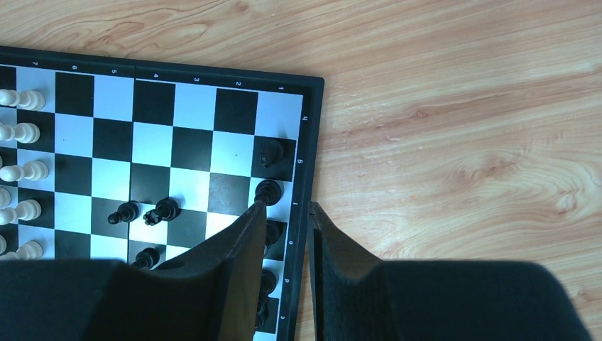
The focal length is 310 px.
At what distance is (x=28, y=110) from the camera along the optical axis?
23.8 centimetres

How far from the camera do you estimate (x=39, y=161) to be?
24.1 centimetres

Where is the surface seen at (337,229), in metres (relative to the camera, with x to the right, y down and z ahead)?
(0.014, 0.021, 0.106)

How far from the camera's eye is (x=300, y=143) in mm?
226

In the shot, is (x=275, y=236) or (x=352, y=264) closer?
(x=352, y=264)

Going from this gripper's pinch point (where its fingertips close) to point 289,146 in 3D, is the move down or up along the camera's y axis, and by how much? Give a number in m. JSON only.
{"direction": "up", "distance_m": 0.036}

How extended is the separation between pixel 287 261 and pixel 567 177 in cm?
22.4

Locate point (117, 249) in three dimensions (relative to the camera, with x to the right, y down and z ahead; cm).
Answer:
(-14.7, 6.5, 24.7)

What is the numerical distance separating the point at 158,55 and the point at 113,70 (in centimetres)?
3.5

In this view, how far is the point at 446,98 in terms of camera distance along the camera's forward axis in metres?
0.230

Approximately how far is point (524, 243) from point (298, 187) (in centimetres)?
18.5

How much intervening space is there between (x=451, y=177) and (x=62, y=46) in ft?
1.081

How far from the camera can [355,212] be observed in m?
0.246

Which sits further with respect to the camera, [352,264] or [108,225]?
[108,225]

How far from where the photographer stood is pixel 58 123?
23.8cm

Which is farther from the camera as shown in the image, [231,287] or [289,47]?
[289,47]

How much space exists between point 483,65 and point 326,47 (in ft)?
0.387

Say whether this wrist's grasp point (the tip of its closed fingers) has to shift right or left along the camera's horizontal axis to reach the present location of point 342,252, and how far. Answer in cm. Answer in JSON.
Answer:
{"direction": "right", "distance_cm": 1.8}

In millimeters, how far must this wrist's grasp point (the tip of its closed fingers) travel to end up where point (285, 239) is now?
94

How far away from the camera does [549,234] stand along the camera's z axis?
0.779 feet

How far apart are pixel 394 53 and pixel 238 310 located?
0.212 metres

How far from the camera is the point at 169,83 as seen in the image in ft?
0.747

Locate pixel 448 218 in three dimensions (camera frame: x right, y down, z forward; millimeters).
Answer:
(119, 40, 242)

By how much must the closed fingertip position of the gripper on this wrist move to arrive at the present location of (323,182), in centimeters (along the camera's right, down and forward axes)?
(2.6, -0.9, 9.6)

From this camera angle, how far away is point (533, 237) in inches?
9.39
